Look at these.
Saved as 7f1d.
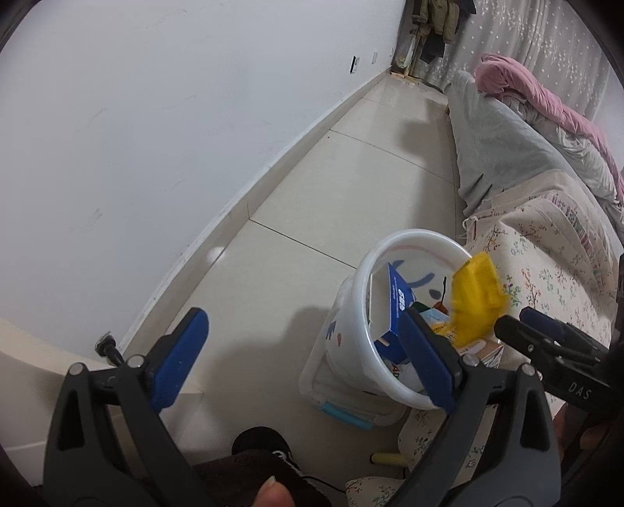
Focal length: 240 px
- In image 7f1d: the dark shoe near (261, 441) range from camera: 31.2 cm.
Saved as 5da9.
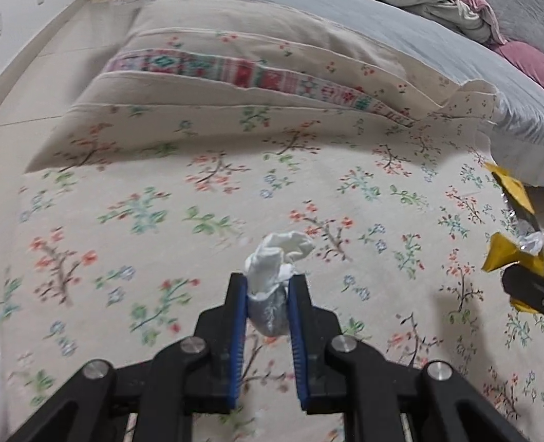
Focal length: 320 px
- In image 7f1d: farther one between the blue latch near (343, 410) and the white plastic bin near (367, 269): The blue latch.
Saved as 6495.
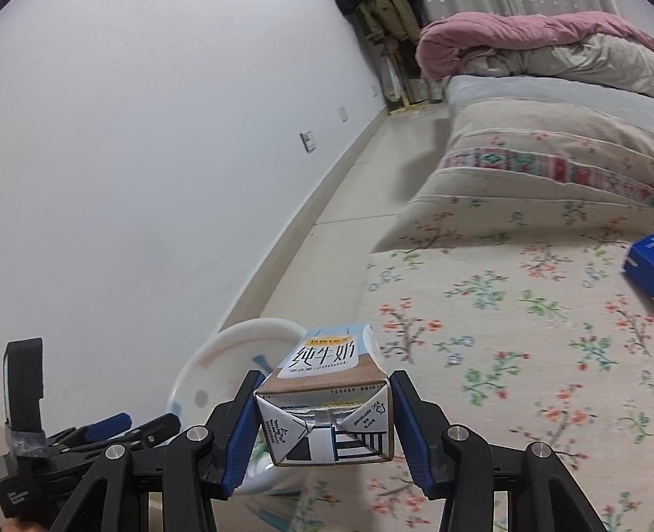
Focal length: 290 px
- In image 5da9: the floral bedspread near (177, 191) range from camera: 24.4 cm.
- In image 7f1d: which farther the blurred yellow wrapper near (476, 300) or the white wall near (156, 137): The white wall.
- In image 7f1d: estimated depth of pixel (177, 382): 7.1 cm.
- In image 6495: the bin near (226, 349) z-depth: 32.1 cm.
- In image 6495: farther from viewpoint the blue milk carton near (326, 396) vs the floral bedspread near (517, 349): The floral bedspread.
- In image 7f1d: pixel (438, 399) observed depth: 6.3 cm.
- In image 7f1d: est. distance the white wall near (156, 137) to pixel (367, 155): 77.2 cm.
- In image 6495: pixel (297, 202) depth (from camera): 105.1 cm.
